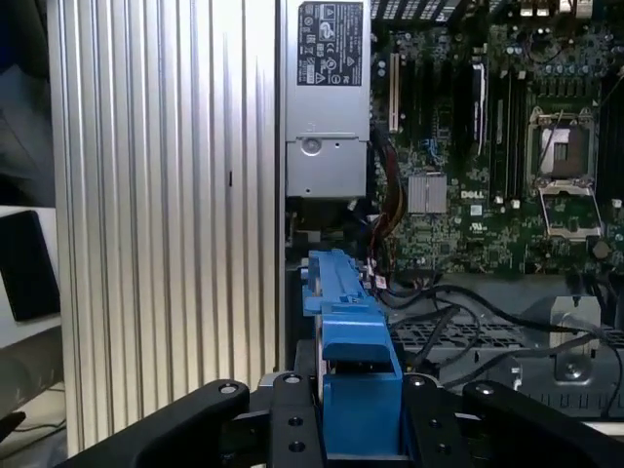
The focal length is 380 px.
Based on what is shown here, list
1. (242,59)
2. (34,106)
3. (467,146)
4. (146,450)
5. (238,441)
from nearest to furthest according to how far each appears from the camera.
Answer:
(146,450) → (238,441) → (467,146) → (242,59) → (34,106)

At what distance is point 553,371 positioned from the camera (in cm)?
36.8

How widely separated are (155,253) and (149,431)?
427 mm

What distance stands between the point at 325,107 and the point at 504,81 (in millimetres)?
255

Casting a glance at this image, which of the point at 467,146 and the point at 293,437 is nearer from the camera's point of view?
the point at 293,437

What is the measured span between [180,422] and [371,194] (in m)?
0.361

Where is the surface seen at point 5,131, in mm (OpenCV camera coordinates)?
(-605, -206, 742)

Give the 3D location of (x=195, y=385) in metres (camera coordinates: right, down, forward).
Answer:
(-0.152, 0.191, 0.486)

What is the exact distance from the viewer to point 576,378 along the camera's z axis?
370 mm

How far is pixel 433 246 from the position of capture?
44.8cm

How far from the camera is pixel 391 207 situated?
382mm

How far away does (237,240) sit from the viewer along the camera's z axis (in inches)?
18.64

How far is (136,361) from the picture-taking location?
0.484 m

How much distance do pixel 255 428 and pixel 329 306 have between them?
0.040 metres

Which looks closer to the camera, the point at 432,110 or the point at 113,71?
the point at 432,110

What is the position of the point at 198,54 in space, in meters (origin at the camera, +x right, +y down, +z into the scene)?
(-0.140, -0.221, 0.460)

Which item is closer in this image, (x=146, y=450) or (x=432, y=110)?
(x=146, y=450)

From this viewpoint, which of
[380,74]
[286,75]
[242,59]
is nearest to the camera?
[286,75]

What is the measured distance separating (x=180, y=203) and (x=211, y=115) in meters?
0.113

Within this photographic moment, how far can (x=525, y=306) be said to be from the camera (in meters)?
0.454

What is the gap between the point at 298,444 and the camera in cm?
7.7

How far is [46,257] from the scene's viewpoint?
588mm

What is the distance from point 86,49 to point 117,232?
0.227 m
